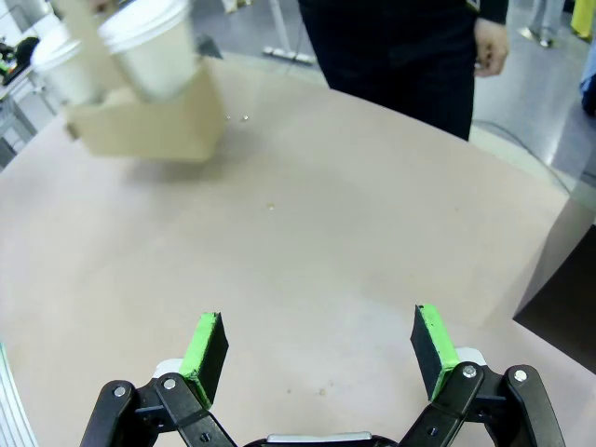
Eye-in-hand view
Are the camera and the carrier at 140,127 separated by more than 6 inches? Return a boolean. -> true
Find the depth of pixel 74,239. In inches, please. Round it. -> 16 inches
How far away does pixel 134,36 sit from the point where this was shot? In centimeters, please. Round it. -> 24 centimeters
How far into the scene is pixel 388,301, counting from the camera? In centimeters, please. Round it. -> 28 centimeters
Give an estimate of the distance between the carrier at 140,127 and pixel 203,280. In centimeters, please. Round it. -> 18 centimeters
